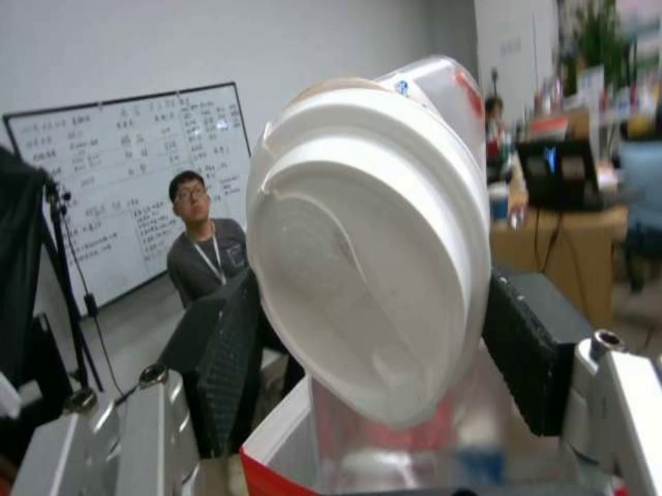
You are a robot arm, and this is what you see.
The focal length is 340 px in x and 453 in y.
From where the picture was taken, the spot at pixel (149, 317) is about 2.363m away.
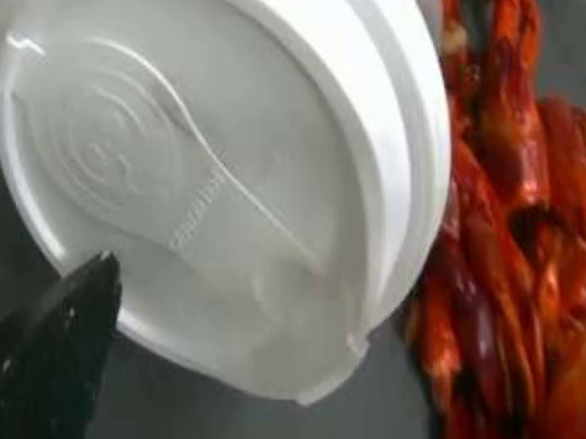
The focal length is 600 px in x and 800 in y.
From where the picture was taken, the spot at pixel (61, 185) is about 0.117m away.
